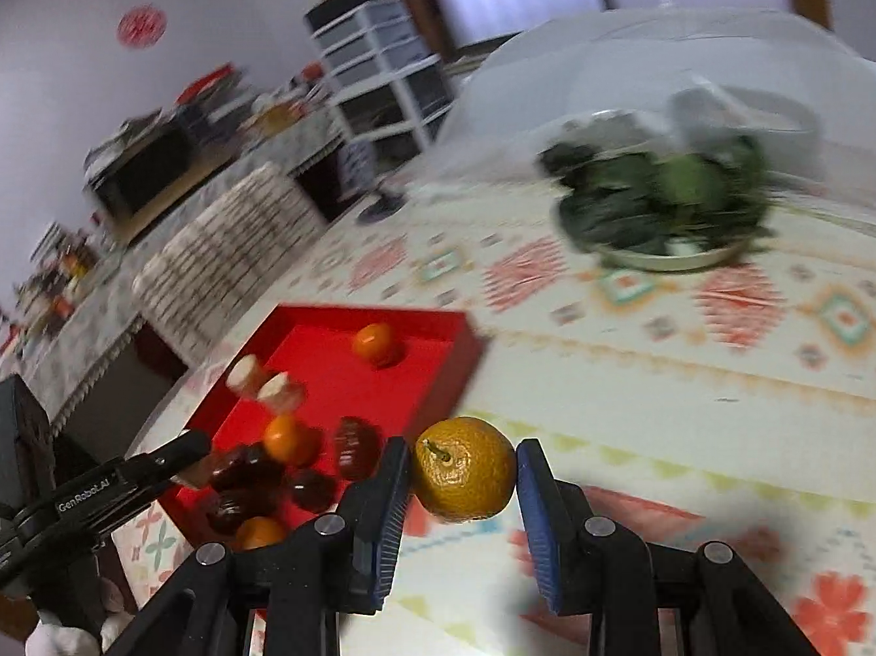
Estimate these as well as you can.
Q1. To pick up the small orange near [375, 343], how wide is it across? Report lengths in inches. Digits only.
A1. 1.3

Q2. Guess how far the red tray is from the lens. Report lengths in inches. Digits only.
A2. 11.5

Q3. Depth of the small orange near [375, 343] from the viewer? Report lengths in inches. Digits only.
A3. 11.4

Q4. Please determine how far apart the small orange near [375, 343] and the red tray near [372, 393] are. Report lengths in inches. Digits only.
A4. 1.5

